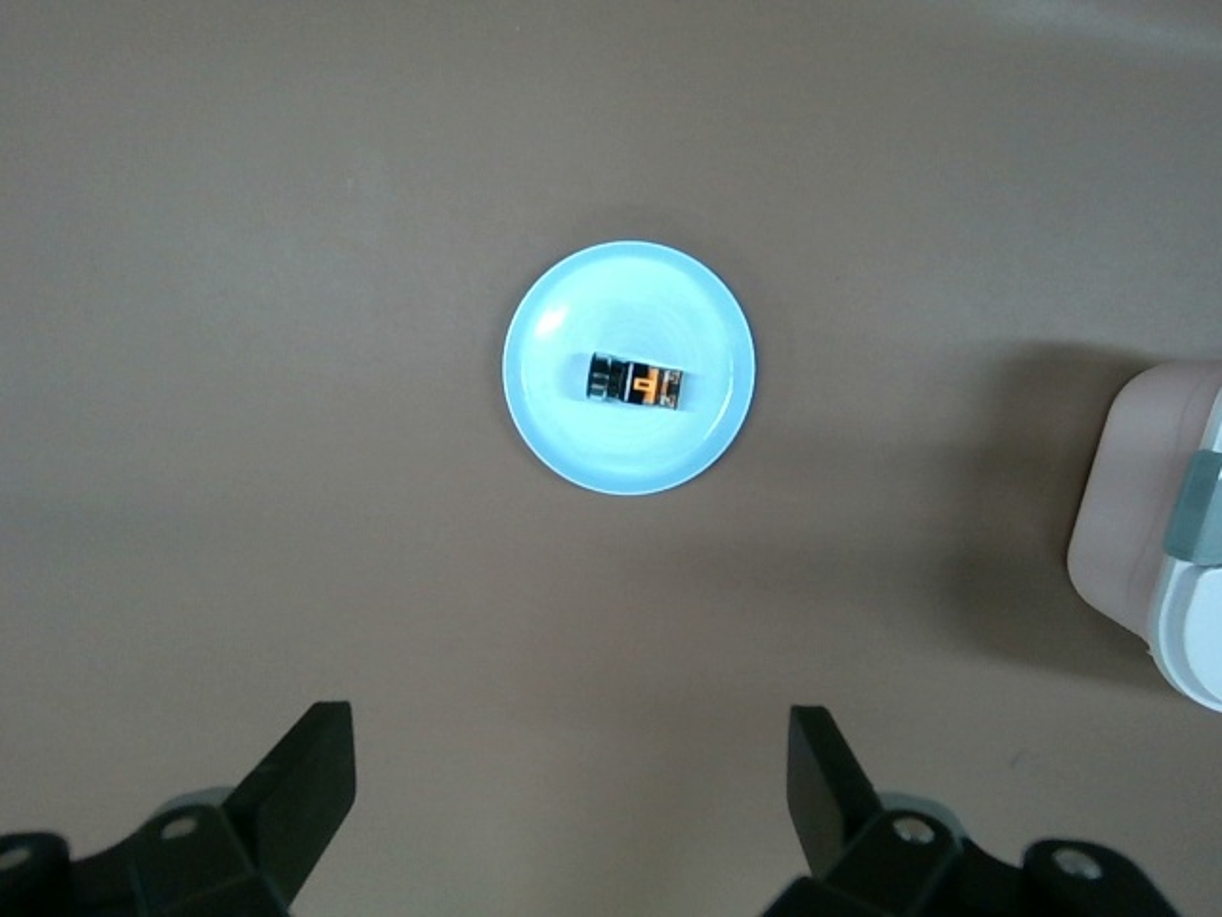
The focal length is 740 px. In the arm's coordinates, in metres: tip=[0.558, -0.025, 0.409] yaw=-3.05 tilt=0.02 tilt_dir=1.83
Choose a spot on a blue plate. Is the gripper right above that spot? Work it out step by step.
Blue plate: at (631, 300)
Spot straight below the gripper: (602, 492)
Error right in the image ≈ 0.025 m
Error up in the image ≈ 0.142 m
Image right, in the arm's axes = (cos(yaw), sin(yaw)) = (cos(-3.05), sin(-3.05)) = (-0.996, -0.091)
Image up, in the arm's axes = (-sin(yaw), cos(yaw)) = (0.091, -0.996)
Move = error right · image right + error up · image up = 0.025 · (-0.996, -0.091) + 0.142 · (0.091, -0.996) = (-0.012, -0.144) m
Target = tip + move = (0.558, -0.025) + (-0.012, -0.144) = (0.546, -0.169) m
Distance to move = √((-0.012)² + (-0.144)²) = 0.144 m
Lined up (within 0.02 m)? 0.144 ≥ 0.02, so no
